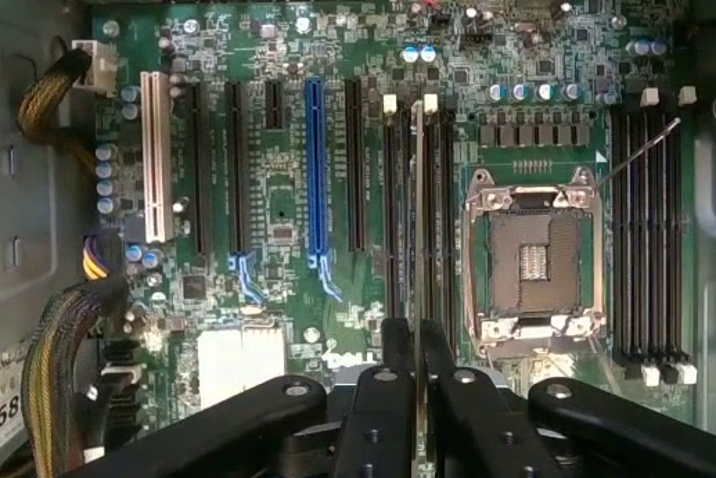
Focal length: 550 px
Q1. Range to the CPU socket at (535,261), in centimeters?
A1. 29.3 centimeters

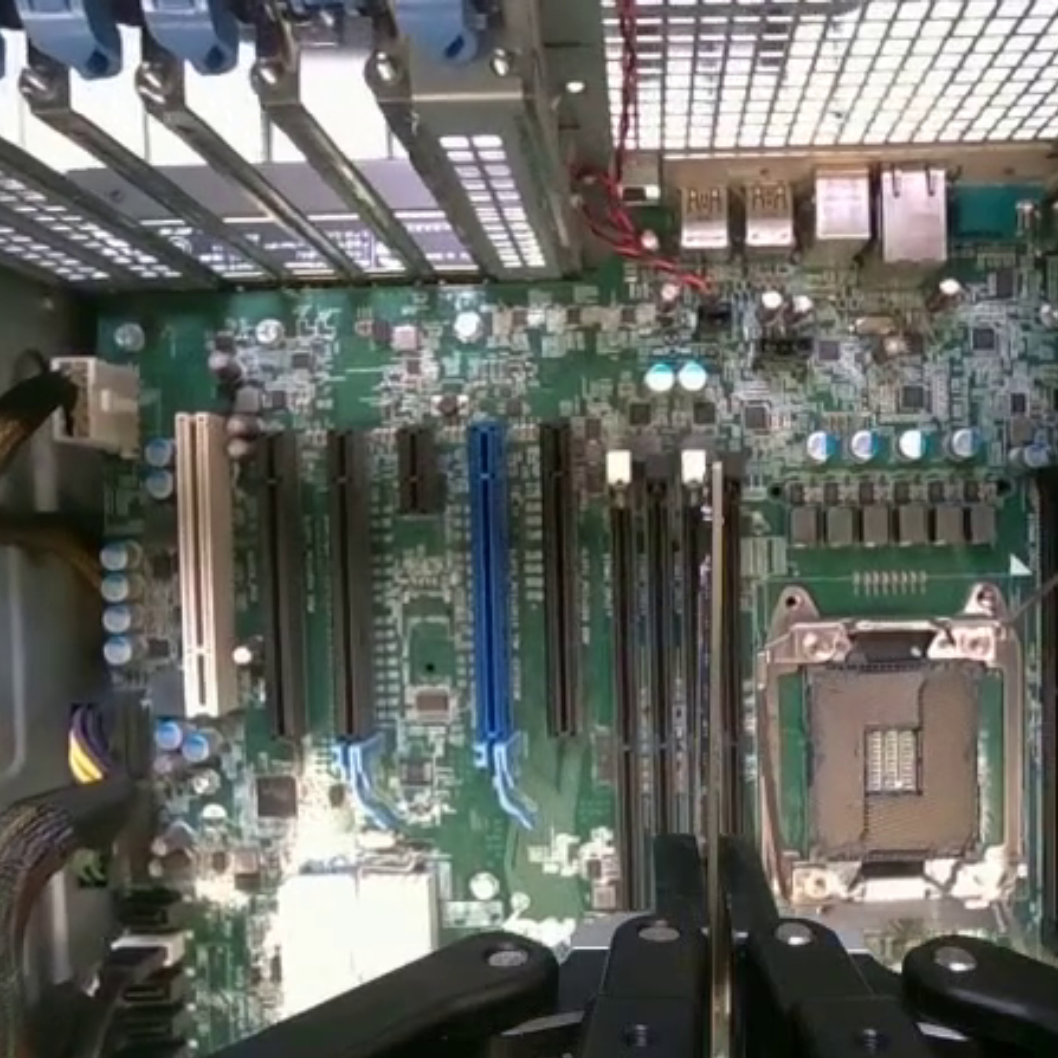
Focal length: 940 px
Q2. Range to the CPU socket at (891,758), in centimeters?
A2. 27.1 centimeters

